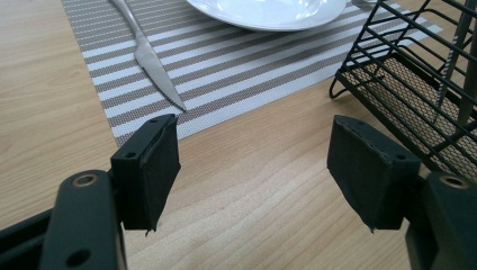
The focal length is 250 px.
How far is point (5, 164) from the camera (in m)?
0.175
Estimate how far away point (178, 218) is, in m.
0.162
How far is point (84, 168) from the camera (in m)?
0.177
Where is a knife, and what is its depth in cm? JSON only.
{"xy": [147, 55], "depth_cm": 25.3}
